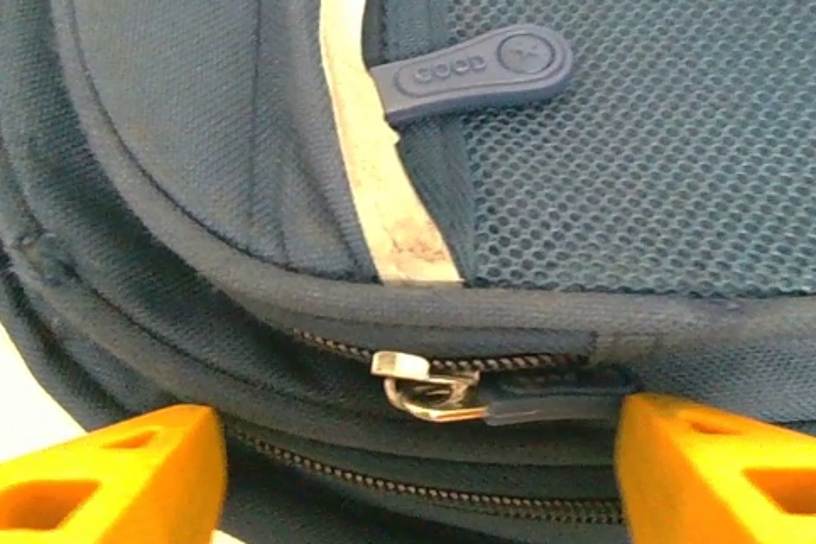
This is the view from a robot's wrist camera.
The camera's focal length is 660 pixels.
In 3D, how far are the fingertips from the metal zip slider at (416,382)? approximately 1.5 cm
